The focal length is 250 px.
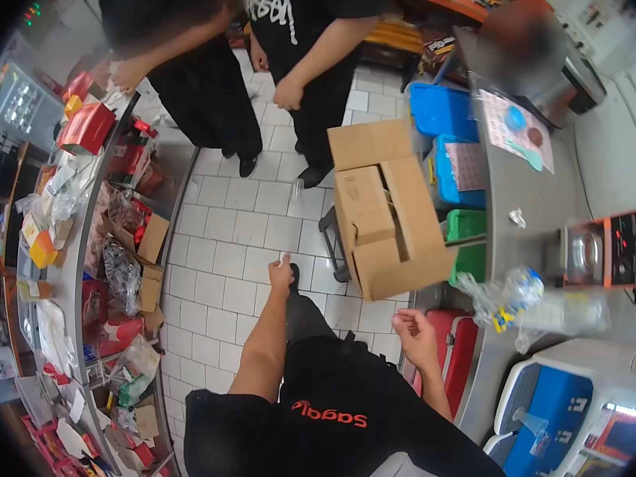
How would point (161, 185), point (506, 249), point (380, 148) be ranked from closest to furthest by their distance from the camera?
point (506, 249), point (380, 148), point (161, 185)

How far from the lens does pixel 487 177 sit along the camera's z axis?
0.58 metres

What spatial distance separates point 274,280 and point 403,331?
36.1 centimetres

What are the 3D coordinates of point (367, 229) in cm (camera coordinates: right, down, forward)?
(13.5, -2.5, 66.5)

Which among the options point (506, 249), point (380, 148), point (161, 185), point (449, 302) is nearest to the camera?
point (506, 249)

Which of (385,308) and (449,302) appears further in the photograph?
(385,308)

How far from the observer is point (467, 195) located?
98.4cm

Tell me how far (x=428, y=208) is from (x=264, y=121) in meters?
1.29

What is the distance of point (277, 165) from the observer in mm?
1470

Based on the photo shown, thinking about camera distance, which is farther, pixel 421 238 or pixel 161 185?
pixel 161 185

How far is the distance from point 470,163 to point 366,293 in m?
0.86

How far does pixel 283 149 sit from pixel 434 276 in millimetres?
1205

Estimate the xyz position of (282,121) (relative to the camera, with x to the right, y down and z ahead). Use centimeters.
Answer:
(-24.8, -78.2, 149.8)

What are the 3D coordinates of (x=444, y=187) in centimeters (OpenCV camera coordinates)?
(56.3, -22.6, 97.4)

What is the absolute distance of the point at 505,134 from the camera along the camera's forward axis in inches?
23.26

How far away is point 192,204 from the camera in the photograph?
57.95 inches

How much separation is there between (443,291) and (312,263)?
74.9 centimetres

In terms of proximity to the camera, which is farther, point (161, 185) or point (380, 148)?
point (161, 185)

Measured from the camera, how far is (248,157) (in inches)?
53.40

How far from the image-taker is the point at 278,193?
57.22 inches

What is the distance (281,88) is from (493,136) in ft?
2.22

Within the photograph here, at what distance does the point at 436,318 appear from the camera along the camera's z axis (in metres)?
1.06

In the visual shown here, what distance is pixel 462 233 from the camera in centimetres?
95.9
